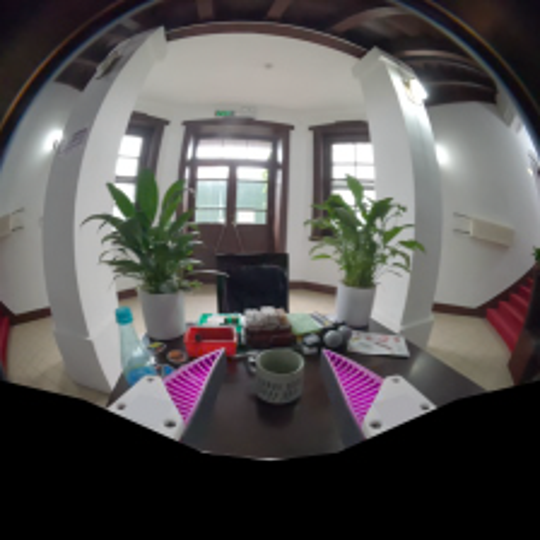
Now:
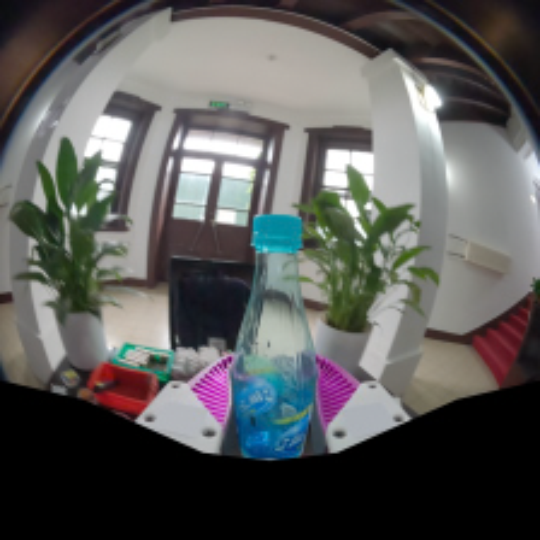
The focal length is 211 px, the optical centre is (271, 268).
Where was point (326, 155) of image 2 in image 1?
[332, 150]
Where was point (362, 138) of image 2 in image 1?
[363, 131]
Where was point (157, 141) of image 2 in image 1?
[171, 153]
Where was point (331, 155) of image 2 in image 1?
[336, 150]
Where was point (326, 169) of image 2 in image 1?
[333, 164]
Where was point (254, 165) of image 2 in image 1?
[266, 166]
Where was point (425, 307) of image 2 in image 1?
[430, 278]
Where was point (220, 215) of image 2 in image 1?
[240, 216]
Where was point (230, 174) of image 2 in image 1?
[244, 177]
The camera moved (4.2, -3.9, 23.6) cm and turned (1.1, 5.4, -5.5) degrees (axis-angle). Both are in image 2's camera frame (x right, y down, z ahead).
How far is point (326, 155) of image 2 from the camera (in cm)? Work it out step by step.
Match in image 1: (332, 150)
Lens distortion: too large to triangulate
Depth ≈ 297.9 cm
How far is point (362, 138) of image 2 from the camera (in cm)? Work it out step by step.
Match in image 1: (363, 131)
Lens distortion: too large to triangulate
Depth ≈ 242.3 cm
